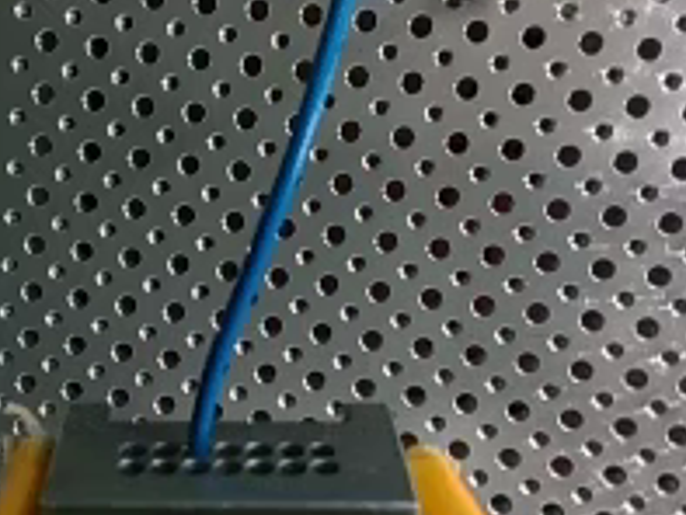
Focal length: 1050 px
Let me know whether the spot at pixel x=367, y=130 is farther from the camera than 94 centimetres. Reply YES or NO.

NO

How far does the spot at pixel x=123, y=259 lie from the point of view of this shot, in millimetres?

416 millimetres

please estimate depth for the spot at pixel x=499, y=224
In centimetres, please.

40.9 centimetres

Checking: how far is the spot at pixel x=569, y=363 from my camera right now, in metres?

0.418 metres

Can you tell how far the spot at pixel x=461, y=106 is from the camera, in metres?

0.401 metres

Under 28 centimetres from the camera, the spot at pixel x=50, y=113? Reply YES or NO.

NO

